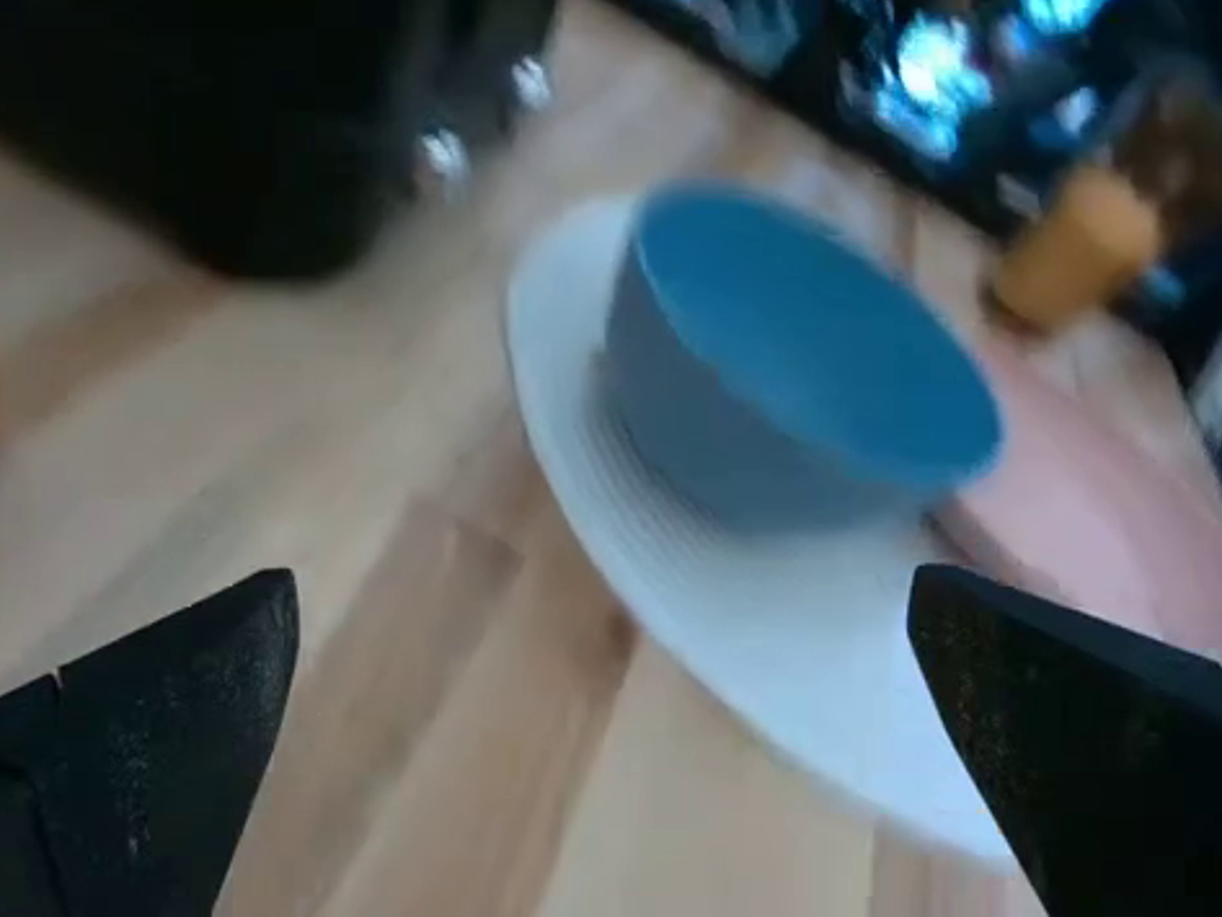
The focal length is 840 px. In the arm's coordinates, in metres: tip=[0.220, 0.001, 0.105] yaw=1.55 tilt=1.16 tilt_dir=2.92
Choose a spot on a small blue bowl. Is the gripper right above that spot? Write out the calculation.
Small blue bowl: at (799, 396)
Spot straight below the gripper: (362, 885)
Offset right in the image ≈ 0.150 m
Offset up in the image ≈ 0.200 m
Image right, in the arm's axes = (cos(yaw), sin(yaw)) = (cos(1.55), sin(1.55)) = (0.021, 1.000)
Image up, in the arm's axes = (-sin(yaw), cos(yaw)) = (-1.000, 0.021)
Move = offset right · image right + offset up · image up = 0.150 · (0.021, 1.000) + 0.200 · (-1.000, 0.021) = (-0.197, 0.154) m
New position = tip + move = (0.220, 0.001) + (-0.197, 0.154) = (0.023, 0.155) m
Distance to move = √((-0.197)² + 0.154²) = 0.250 m
Lined up (within 0.02 m)? 0.250 ≥ 0.02, so no
